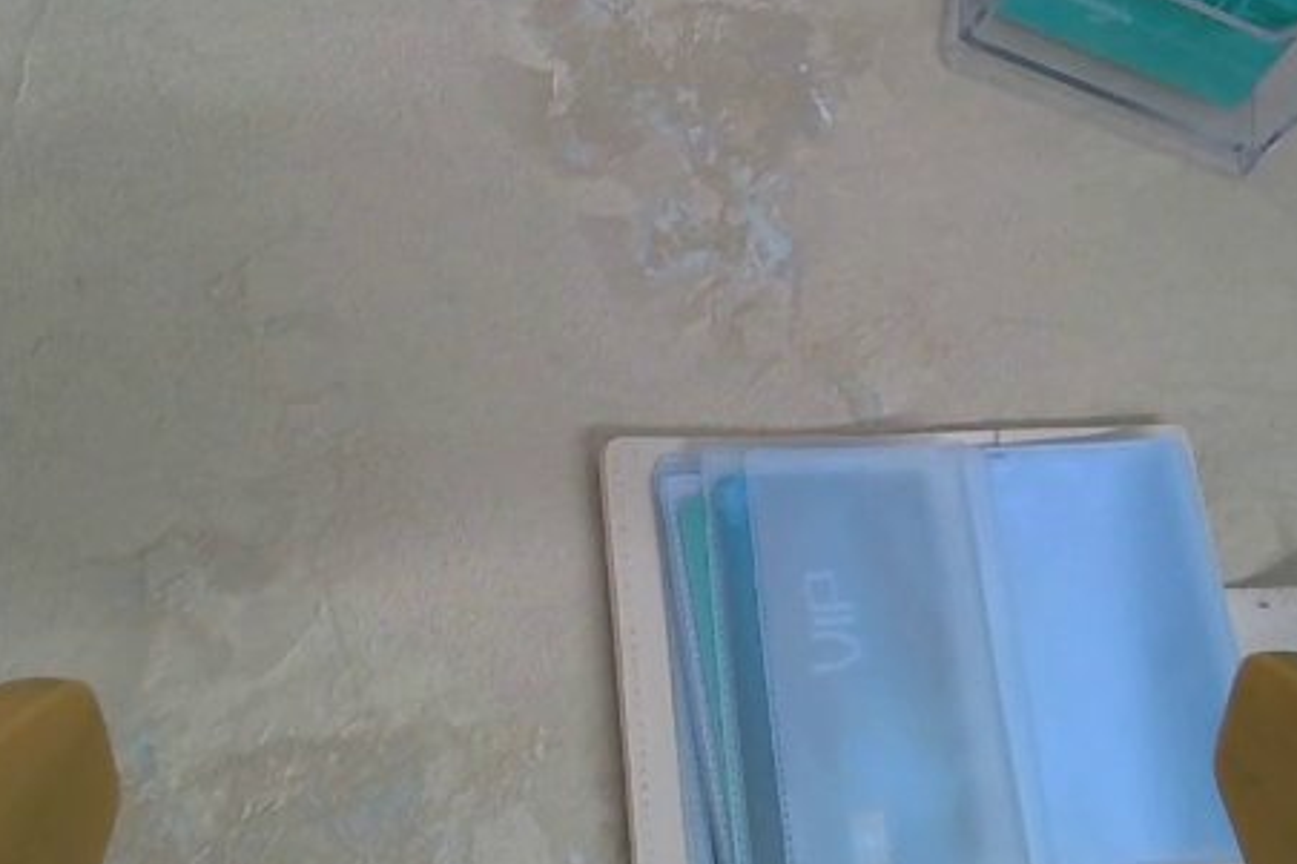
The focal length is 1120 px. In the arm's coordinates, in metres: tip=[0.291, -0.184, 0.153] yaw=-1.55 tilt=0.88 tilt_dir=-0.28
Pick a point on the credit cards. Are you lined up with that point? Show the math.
Credit cards: pixel (842, 701)
Where the gripper would land if it went straight down: (409, 725)
Error right in the picture ~ 0.087 m
Error up in the picture ~ 0.005 m
Picture right, in the arm's axes = (cos(yaw), sin(yaw)) = (cos(-1.55), sin(-1.55)) = (0.021, -1.000)
Picture up, in the arm's axes = (-sin(yaw), cos(yaw)) = (1.000, 0.021)
Move = error right * picture right + error up * picture up = 0.087 * (0.021, -1.000) + 0.005 * (1.000, 0.021) = (0.007, -0.087) m
New position = tip + move = (0.291, -0.184) + (0.007, -0.087) = (0.298, -0.271) m
Length of the move = sqrt(0.007**2 + (-0.087)**2) = 0.087 m
Lined up (within 0.02 m)? 0.087 >= 0.02, so no
